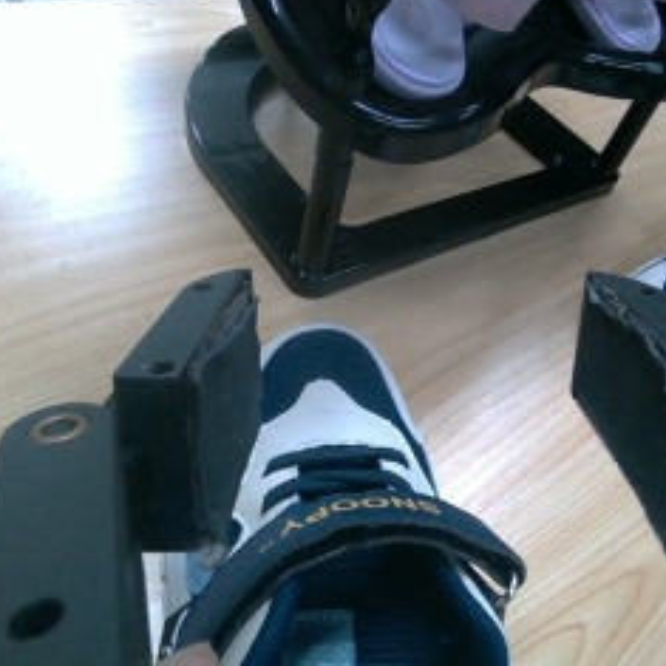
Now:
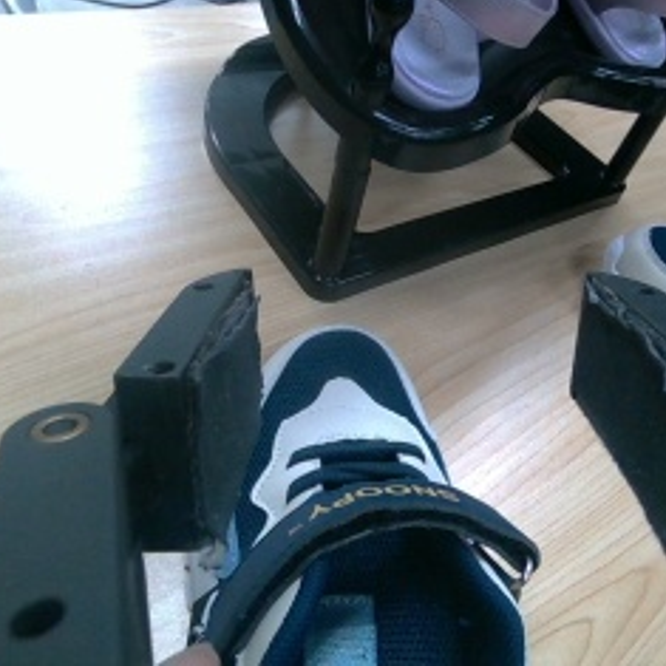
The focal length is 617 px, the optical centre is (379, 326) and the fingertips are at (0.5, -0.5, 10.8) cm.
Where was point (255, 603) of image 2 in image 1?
[223, 626]
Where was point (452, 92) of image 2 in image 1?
[436, 79]
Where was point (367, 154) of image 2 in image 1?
[348, 145]
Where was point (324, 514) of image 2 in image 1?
[297, 530]
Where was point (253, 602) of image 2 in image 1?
[220, 625]
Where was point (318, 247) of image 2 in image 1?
[301, 242]
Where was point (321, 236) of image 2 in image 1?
[304, 231]
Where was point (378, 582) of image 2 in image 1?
[358, 596]
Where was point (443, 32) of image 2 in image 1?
[426, 17]
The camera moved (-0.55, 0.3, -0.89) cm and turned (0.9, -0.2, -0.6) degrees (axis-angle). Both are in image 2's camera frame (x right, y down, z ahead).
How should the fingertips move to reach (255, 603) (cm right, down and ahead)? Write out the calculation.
In image 1: (223, 626)
Lens distortion: small
With the camera's turn undone = (223, 626) rotated by (-0.9, 0.2, 0.6) degrees = (221, 636)
Disparity in x = 221 - 255 = -34 px
Pixels from centre = 221 - 379 = -158 px
Depth = (focal length * move right - pixels from centre * move ahead) / disparity = (617 * (-0.55) - (-158) * (-0.89)) / (-34) = (-339.35 - 140.62) / (-34) = -479.97 / (-34) = 14.1 cm
Right of the camera = (x - centre x) * depth / focal length = (255 - 379) * 14.1 / 617 = -2.8 cm
Down from the camera = (y - centre y) * depth / focal length = (603 - 326) * 14.1 / 617 = 6.3 cm
Offset = (right, down, depth) - fingertips = (-2.8, 6.3, 14.1) - (0.5, -0.5, 10.8) = (-3.3, 6.8, 3.3) cm
Between the fingers? no
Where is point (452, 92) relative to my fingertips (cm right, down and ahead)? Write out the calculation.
In image 1: (436, 79)
Lens distortion: small, but the shift is too small to rely on once the turn is undone
Depth by eye ≈ 25.9 cm
Right of the camera = (x - centre x) * depth / focal length = (452 - 379) * 25.9 / 617 = 3.1 cm
Down from the camera = (y - centre y) * depth / focal length = (92 - 326) * 25.9 / 617 = -9.8 cm
Offset = (right, down, depth) - fingertips = (3.1, -9.8, 25.9) - (0.5, -0.5, 10.8) = (2.6, -9.3, 15.1) cm
Between the fingers? no
